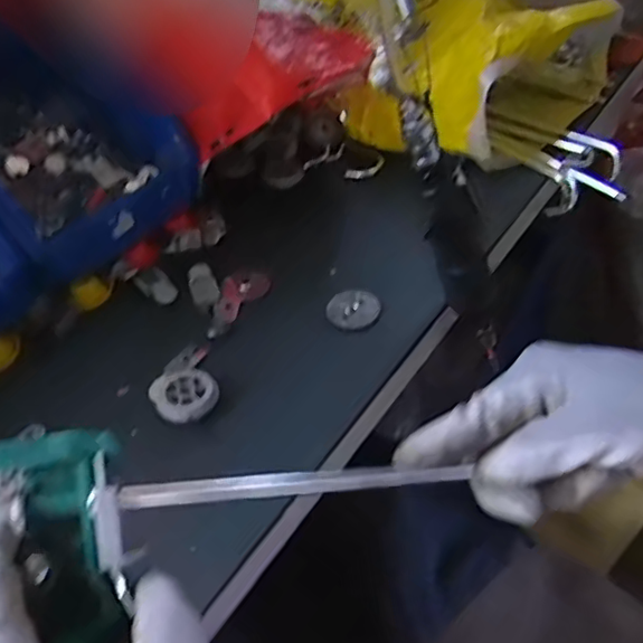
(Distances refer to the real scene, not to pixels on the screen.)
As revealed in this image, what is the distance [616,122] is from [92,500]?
46.11 inches

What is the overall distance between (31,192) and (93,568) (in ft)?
1.838

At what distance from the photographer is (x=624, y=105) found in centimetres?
114.2

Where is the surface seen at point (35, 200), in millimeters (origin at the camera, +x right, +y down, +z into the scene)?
(-293, -123, 685)

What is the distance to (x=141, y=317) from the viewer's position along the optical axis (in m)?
0.609

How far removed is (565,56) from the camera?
3.246 feet

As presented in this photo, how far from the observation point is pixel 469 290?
23.30 inches

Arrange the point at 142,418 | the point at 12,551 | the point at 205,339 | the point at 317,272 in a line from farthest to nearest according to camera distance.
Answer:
the point at 317,272 > the point at 205,339 > the point at 142,418 > the point at 12,551

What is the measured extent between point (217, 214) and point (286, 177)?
0.332ft

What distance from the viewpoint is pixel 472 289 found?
59.3 cm

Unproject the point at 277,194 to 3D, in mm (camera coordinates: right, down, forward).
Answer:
(-49, -144, 756)

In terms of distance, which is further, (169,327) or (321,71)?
(321,71)

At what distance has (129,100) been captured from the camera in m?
0.667

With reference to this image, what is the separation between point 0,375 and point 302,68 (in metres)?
0.409

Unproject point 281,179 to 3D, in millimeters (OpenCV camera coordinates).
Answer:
(-46, -163, 765)

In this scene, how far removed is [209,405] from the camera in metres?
0.505

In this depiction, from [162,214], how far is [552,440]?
48.8cm

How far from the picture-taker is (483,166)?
0.740 meters

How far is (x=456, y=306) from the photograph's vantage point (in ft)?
1.996

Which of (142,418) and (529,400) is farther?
(142,418)

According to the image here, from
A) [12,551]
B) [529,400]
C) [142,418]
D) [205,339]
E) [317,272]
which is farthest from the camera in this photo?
[317,272]
